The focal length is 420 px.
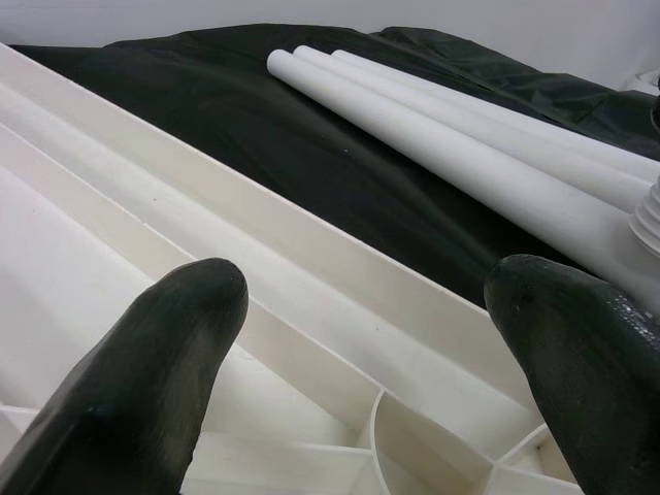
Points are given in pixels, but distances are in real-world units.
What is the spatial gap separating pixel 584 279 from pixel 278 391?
117 mm

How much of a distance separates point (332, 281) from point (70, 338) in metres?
0.108

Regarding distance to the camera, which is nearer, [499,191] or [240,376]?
[240,376]

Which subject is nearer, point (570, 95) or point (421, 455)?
point (421, 455)

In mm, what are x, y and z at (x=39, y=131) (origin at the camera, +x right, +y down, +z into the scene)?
(-179, -69, 250)

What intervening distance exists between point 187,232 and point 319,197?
0.075 m

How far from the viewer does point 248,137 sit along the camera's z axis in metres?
0.272

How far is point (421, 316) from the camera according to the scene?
17.6 centimetres

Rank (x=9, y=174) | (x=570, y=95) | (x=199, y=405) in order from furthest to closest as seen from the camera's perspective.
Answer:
(x=570, y=95) > (x=9, y=174) > (x=199, y=405)

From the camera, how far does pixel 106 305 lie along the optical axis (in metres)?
0.175

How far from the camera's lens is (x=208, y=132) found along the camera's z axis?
10.54 inches

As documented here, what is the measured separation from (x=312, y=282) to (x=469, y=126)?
0.602 ft

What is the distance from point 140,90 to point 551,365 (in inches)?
12.31

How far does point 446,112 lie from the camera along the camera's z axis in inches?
12.41

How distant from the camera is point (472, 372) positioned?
0.169 metres

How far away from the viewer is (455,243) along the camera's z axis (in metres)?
0.229

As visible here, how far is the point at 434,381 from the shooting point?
0.165 m

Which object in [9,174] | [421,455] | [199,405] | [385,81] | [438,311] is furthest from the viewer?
[385,81]

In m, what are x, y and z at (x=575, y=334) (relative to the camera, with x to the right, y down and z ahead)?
(0.039, 0.015, 0.069)

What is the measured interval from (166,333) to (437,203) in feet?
0.706

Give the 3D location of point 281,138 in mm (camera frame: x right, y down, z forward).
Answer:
(-37, -72, 279)

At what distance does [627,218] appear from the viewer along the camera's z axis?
8.49 inches

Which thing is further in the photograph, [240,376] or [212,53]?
[212,53]
